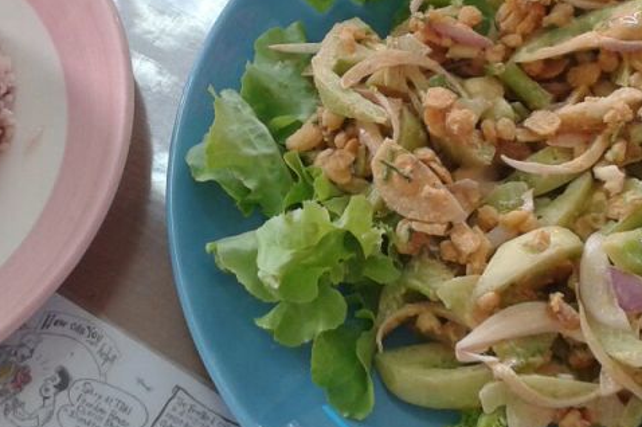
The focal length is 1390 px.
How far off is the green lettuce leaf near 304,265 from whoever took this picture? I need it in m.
0.429

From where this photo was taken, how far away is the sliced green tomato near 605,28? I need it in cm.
45.9

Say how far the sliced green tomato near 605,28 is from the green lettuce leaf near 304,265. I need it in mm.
128

